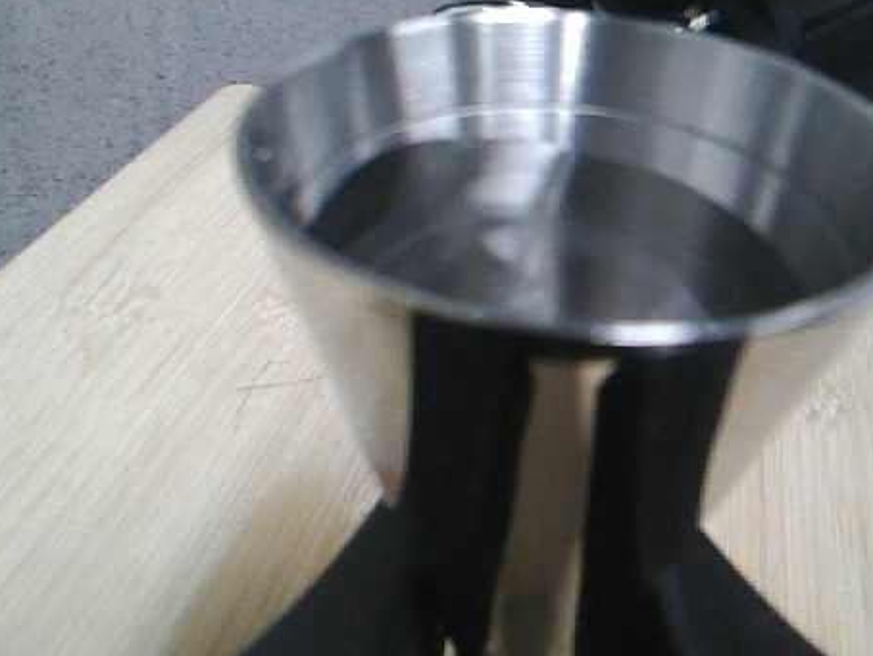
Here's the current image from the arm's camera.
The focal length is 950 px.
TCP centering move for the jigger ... Right by 0.4 centimeters / up by 4.3 centimeters
